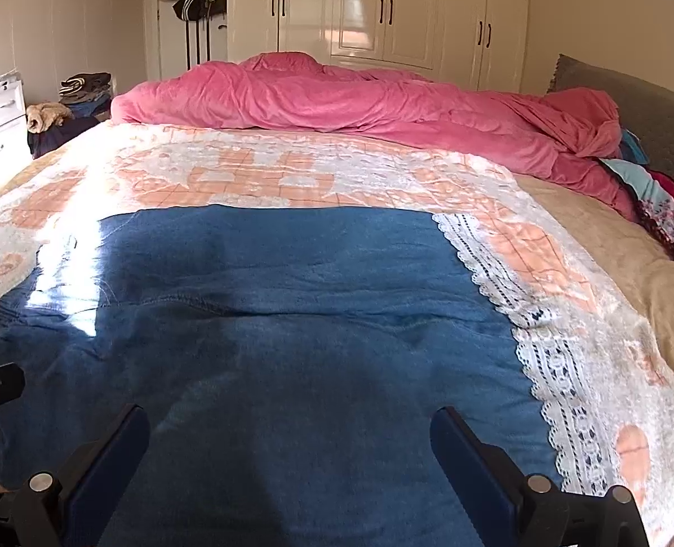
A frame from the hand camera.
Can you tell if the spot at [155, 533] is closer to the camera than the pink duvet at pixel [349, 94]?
yes
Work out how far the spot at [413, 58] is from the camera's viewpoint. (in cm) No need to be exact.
about 232 centimeters
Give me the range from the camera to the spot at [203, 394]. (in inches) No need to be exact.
about 7 inches
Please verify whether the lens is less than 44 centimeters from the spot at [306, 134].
no
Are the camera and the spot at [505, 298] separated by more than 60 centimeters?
no
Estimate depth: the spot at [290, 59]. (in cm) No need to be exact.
about 141 centimeters
